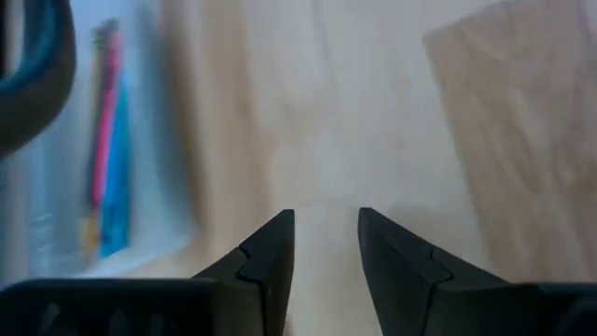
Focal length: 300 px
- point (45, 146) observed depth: 23 cm
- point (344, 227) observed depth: 13 cm
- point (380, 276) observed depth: 8 cm
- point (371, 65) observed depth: 13 cm
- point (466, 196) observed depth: 11 cm
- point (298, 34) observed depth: 15 cm
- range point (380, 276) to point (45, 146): 27 cm
